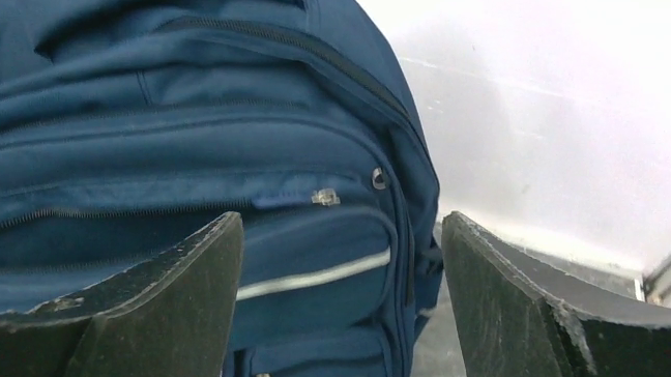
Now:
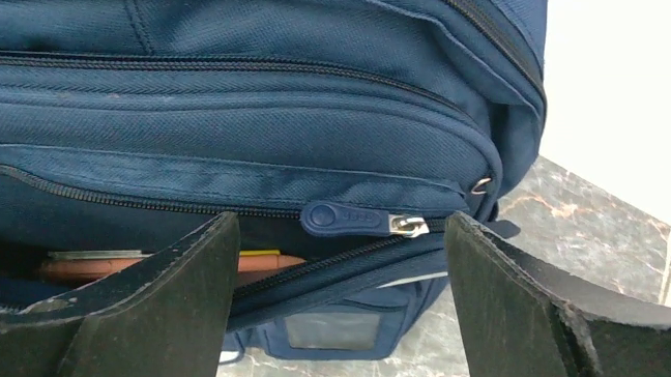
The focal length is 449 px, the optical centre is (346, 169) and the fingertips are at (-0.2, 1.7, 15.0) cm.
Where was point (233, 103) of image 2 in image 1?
[200, 123]
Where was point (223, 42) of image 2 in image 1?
[193, 94]
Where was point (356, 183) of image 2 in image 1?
[287, 178]
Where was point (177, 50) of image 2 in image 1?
[166, 101]
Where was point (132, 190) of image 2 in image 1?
[137, 201]
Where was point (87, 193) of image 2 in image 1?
[107, 209]
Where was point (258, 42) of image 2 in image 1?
[213, 91]
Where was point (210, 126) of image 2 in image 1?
[187, 141]
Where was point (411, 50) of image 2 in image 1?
[305, 89]
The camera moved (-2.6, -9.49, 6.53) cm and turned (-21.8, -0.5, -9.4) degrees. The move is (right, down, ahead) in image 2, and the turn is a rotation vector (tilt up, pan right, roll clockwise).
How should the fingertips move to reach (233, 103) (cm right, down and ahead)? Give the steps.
In image 1: (200, 123)
Lens distortion: small
Without the rotation = (200, 123) rotated by (21.8, 0.5, 9.4) degrees = (211, -93)
Parallax in y = -93 - 103 = -196 px
Pixels from centre = -93 - 169 = -262 px
Depth = (focal length * move down - pixels from centre * move ahead) / parallax = (449 * (-9.49) - (-262) * 6.53) / (-196) = (-4261.01 - (-1710.86)) / (-196) = -2550.15 / (-196) = 13.0 cm
Right of the camera = (x - centre x) * depth / focal length = (233 - 346) * 13.0 / 449 = -3.3 cm
Down from the camera = (y - centre y) * depth / focal length = (103 - 169) * 13.0 / 449 = -1.9 cm
Offset = (right, down, depth) - fingertips = (-3.3, -1.9, 13.0) - (-0.2, 1.7, 15.0) = (-3.1, -3.6, -2.0) cm
Between the fingers? no
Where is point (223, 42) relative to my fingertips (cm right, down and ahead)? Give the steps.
In image 1: (193, 94)
Lens distortion: small
Without the rotation = (193, 94) rotated by (21.8, 0.5, 9.4) degrees = (205, -132)
Parallax in y = -132 - 42 = -174 px
Pixels from centre = -132 - 169 = -301 px
Depth = (focal length * move down - pixels from centre * move ahead) / parallax = (449 * (-9.49) - (-301) * 6.53) / (-174) = (-4261.01 - (-1965.53)) / (-174) = -2295.48 / (-174) = 13.2 cm
Right of the camera = (x - centre x) * depth / focal length = (223 - 346) * 13.2 / 449 = -3.6 cm
Down from the camera = (y - centre y) * depth / focal length = (42 - 169) * 13.2 / 449 = -3.7 cm
Offset = (right, down, depth) - fingertips = (-3.6, -3.7, 13.2) - (-0.2, 1.7, 15.0) = (-3.4, -5.4, -1.8) cm
Between the fingers? no
